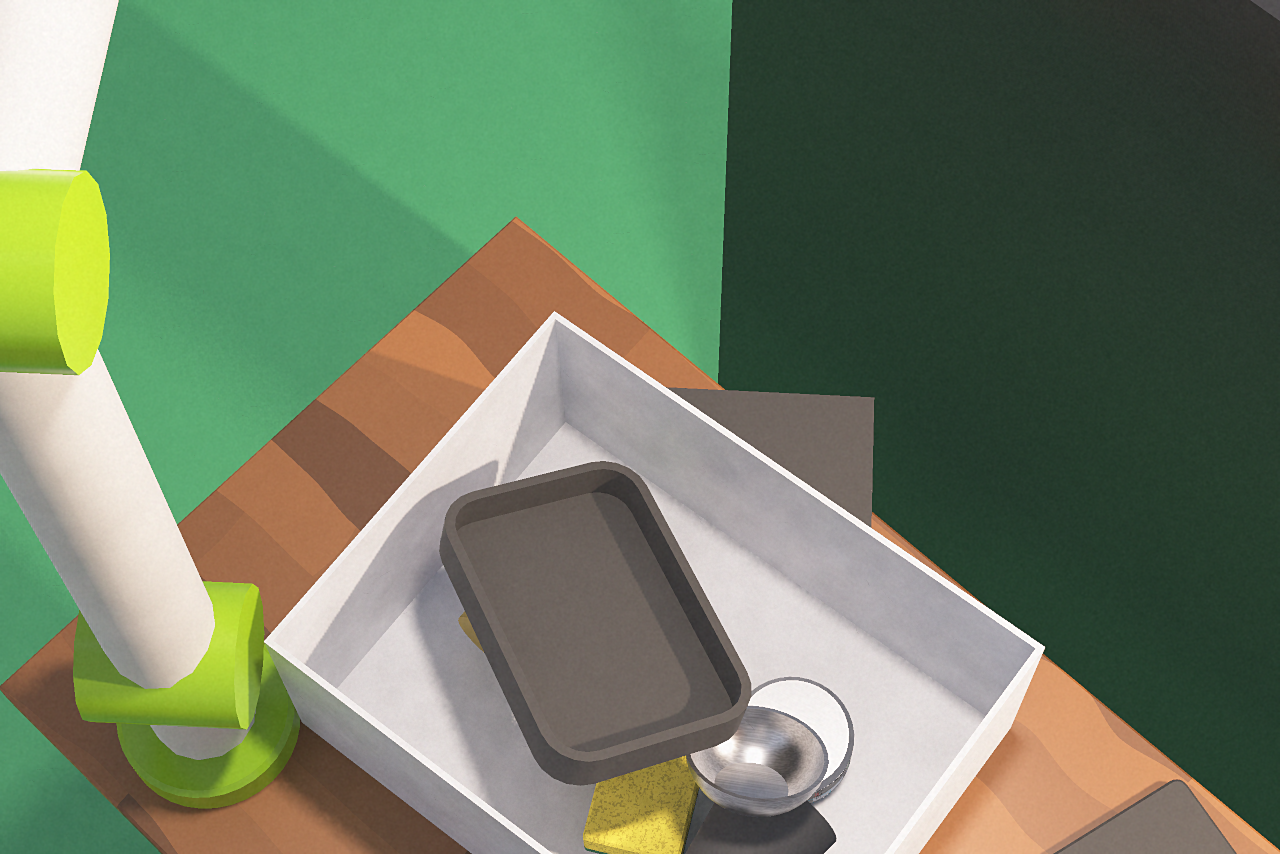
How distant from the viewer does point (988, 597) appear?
2.423 m

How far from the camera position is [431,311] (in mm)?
1796

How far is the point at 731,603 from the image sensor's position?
1690 mm

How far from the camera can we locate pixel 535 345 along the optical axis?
159.8 centimetres

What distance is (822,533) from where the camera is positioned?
1585 mm

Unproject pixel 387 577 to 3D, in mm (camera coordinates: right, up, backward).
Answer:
(-174, -104, -1619)

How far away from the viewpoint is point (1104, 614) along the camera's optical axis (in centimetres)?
223.7

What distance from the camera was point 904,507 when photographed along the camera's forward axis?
2.416 metres

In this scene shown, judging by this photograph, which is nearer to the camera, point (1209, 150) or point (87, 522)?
point (87, 522)

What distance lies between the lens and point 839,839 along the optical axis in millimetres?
1616

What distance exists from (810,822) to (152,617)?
1.495ft

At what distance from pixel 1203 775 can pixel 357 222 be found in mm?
1203

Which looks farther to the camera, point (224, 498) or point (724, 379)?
point (724, 379)

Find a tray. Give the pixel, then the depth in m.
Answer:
(593,622), 1.558 m

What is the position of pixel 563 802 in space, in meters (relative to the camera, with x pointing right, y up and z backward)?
(-0.053, -0.261, -1.630)

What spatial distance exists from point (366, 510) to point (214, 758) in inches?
8.72

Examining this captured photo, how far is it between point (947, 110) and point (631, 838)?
1.980ft

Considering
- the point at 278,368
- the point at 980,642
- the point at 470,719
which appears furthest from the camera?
the point at 278,368
